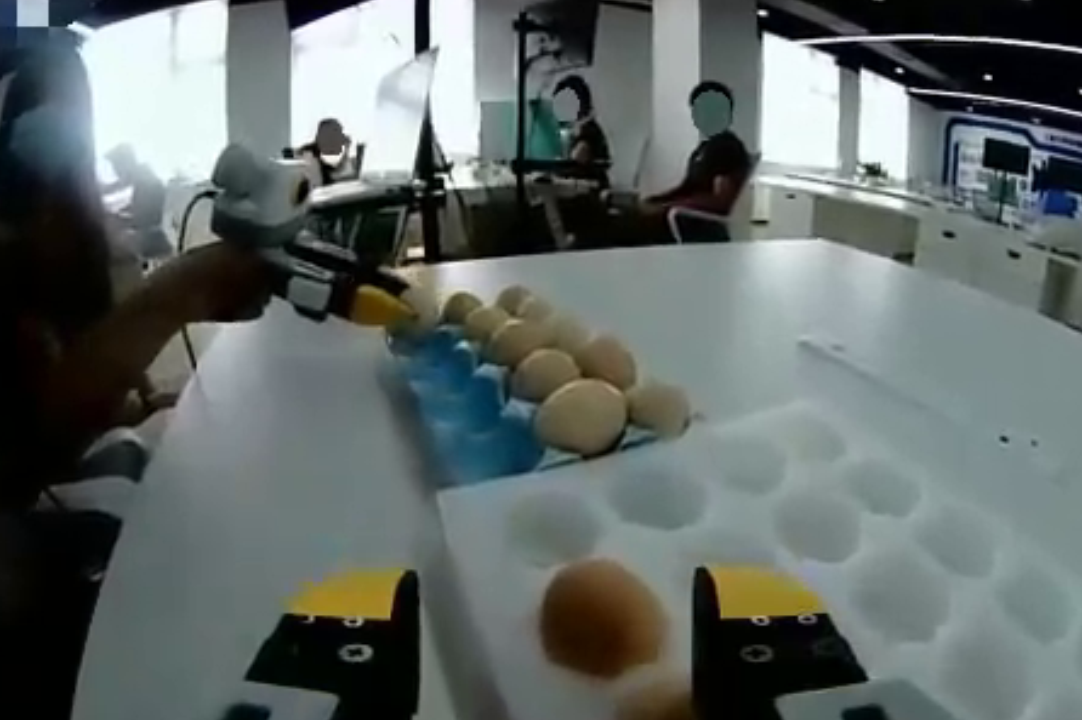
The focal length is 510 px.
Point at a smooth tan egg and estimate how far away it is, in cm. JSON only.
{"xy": [581, 418], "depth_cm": 26.4}
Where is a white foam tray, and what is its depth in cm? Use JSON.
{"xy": [947, 604], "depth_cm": 13.7}
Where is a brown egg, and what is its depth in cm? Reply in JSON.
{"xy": [602, 619], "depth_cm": 14.0}
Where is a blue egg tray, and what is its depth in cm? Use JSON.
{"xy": [479, 430], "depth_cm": 28.2}
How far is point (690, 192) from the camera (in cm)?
214.5
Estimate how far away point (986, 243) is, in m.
1.821
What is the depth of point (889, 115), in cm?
585.8
